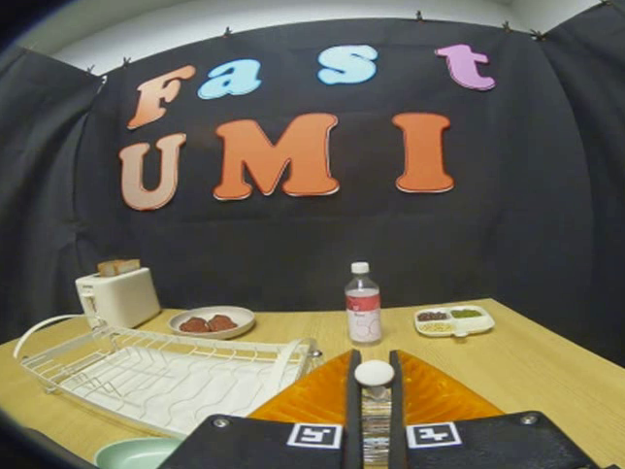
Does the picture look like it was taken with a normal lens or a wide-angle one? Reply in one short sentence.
It looks like a wide-angle lens, as the edges of the view are curved and distorted.
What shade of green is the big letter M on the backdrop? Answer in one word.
Orange
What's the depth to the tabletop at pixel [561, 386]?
11.1 inches.
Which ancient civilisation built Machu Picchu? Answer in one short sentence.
Machu Picchu was built by the Inca.
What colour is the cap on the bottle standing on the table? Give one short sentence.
The bottle's cap is white.
